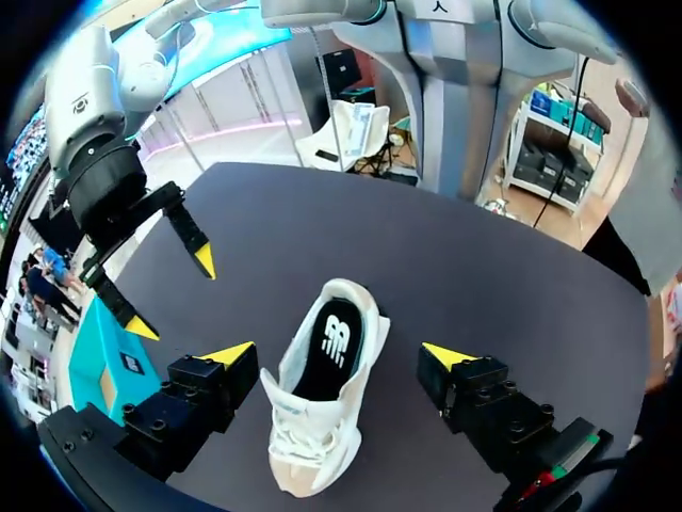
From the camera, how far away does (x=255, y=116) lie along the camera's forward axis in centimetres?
309.6

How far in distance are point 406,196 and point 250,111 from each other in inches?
152.56

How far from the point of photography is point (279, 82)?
2375 mm

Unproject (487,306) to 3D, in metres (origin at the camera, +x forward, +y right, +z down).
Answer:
(0.289, 0.229, 0.070)

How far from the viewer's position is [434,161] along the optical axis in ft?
2.195

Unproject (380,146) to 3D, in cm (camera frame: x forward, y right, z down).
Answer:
(114.4, 23.8, -64.8)

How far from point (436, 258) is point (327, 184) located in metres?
0.314

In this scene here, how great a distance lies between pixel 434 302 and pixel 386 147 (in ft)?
4.187

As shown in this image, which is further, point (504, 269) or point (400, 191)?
point (400, 191)

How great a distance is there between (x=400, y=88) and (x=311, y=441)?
2.684m

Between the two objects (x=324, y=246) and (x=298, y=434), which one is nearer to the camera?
(x=298, y=434)

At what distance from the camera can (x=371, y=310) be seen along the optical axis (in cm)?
23.2

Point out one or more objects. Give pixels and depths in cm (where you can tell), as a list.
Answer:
- black insole (327, 350): 24.9 cm
- shoe (321, 400)

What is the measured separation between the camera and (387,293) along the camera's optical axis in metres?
0.340

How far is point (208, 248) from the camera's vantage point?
0.202m

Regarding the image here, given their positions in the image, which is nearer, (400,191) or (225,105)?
(400,191)

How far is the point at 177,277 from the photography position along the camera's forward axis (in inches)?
18.15

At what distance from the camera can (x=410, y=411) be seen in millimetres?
236
